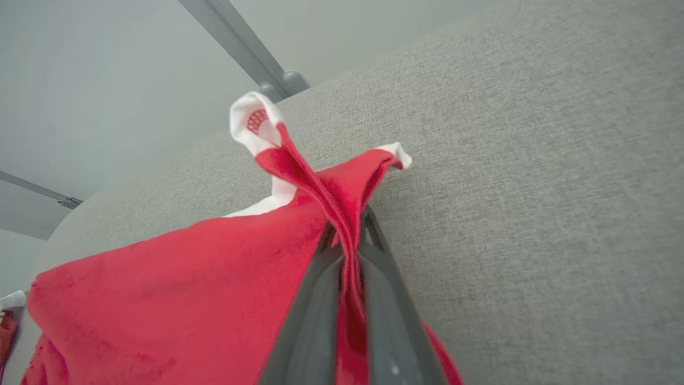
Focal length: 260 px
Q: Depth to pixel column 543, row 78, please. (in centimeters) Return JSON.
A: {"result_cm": 14.8}
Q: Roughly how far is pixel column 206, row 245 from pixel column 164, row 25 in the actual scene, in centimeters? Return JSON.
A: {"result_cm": 51.8}
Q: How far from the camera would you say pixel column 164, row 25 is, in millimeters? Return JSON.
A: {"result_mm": 467}
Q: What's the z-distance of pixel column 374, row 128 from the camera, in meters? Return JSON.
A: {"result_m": 0.189}
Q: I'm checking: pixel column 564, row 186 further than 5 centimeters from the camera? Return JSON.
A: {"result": true}
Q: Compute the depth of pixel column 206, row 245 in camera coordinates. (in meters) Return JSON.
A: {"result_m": 0.156}
